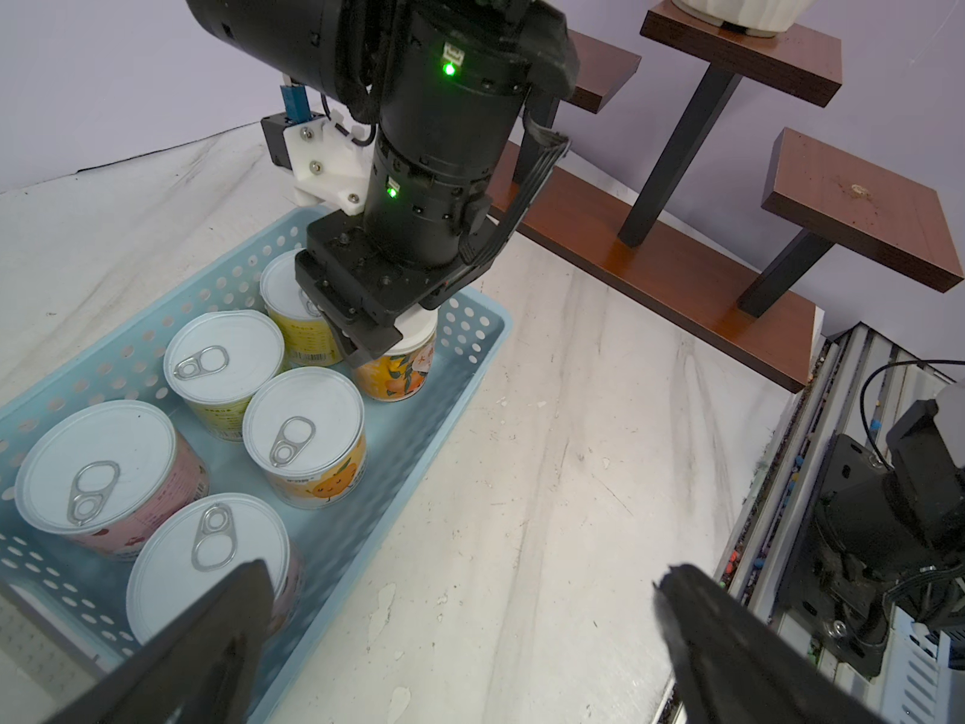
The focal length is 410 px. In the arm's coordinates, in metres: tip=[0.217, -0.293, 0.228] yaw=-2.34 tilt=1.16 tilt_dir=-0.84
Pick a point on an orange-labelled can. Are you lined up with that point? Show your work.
Orange-labelled can: at (400, 376)
Going straight down, the gripper lands at: (417, 667)
Gap right in the picture ≈ -0.030 m
Gap up in the picture ≈ 0.165 m
Picture right, in the arm's axes = (cos(yaw), sin(yaw)) = (cos(-2.34), sin(-2.34)) = (-0.696, -0.718)
Picture up, in the arm's axes = (-sin(yaw), cos(yaw)) = (0.718, -0.696)
Move = gap right * picture right + gap up * picture up = -0.030 * (-0.696, -0.718) + 0.165 * (0.718, -0.696) = (0.139, -0.093) m
New position = tip + move = (0.217, -0.293) + (0.139, -0.093) = (0.356, -0.386) m
Length of the move = sqrt(0.139^2 + (-0.093)^2) = 0.167 m
Lined up (within 0.02 m)? 0.167 >= 0.02, so no
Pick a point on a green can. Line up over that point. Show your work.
Green can: at (225, 367)
Going straight down, the gripper lands at: (417, 667)
Gap right in the picture ≈ -0.147 m
Gap up in the picture ≈ 0.152 m
Picture right, in the arm's axes = (cos(yaw), sin(yaw)) = (cos(-2.34), sin(-2.34)) = (-0.696, -0.718)
Picture up, in the arm's axes = (-sin(yaw), cos(yaw)) = (0.718, -0.696)
Move = gap right * picture right + gap up * picture up = -0.147 * (-0.696, -0.718) + 0.152 * (0.718, -0.696) = (0.211, 0.000) m
New position = tip + move = (0.217, -0.293) + (0.211, 0.000) = (0.428, -0.293) m
Length of the move = sqrt(0.211^2 + 0.000^2) = 0.211 m
Already lined up (within 0.02 m)? 0.211 >= 0.02, so no
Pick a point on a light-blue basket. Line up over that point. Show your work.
Light-blue basket: at (89, 376)
Going straight down, the gripper lands at: (417, 667)
Gap right in the picture ≈ -0.217 m
Gap up in the picture ≈ 0.131 m
Picture right, in the arm's axes = (cos(yaw), sin(yaw)) = (cos(-2.34), sin(-2.34)) = (-0.696, -0.718)
Picture up, in the arm's axes = (-sin(yaw), cos(yaw)) = (0.718, -0.696)
Move = gap right * picture right + gap up * picture up = -0.217 * (-0.696, -0.718) + 0.131 * (0.718, -0.696) = (0.245, 0.065) m
New position = tip + move = (0.217, -0.293) + (0.245, 0.065) = (0.462, -0.228) m
Length of the move = sqrt(0.245^2 + 0.065^2) = 0.253 m
Already lined up (within 0.02 m)? 0.253 >= 0.02, so no
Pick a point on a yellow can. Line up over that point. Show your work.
Yellow can: at (303, 338)
Going straight down, the gripper lands at: (417, 667)
Gap right in the picture ≈ -0.110 m
Gap up in the picture ≈ 0.198 m
Picture right, in the arm's axes = (cos(yaw), sin(yaw)) = (cos(-2.34), sin(-2.34)) = (-0.696, -0.718)
Picture up, in the arm's axes = (-sin(yaw), cos(yaw)) = (0.718, -0.696)
Move = gap right * picture right + gap up * picture up = -0.110 * (-0.696, -0.718) + 0.198 * (0.718, -0.696) = (0.219, -0.059) m
New position = tip + move = (0.217, -0.293) + (0.219, -0.059) = (0.436, -0.352) m
Length of the move = sqrt(0.219^2 + (-0.059)^2) = 0.227 m
Already lined up (within 0.02 m)? 0.227 >= 0.02, so no
